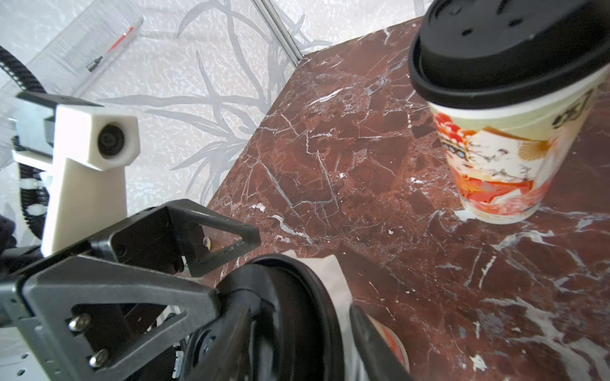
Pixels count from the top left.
Query: 7 cm forward along the gripper axis — would that still leave it short of the black lid located at [494, 53]?
[A] Yes
[B] No
Result: [B]
Query: In the direction the gripper is pointing, how far off is the cup located at [511, 101]?
[A] 6.4 cm
[B] 9.9 cm
[C] 2.6 cm
[D] 4.1 cm
Result: [D]
Query: For alignment with the cup located at [511, 101], how should the TCP move across and up or down in its own frame?
[A] right: 9.5 cm, then down: 7.9 cm
[B] left: 9.5 cm, then down: 7.9 cm
[C] left: 9.5 cm, then up: 7.9 cm
[D] right: 9.5 cm, then up: 7.9 cm
Result: [D]
Query: is the black lid located at [494, 53] more right than the gripper fingers
[A] Yes
[B] No
Result: [A]
Query: how far is the black lid located at [494, 53] off the gripper line vertically in the hand cam
[A] down: 9.6 cm
[B] up: 9.6 cm
Result: [B]
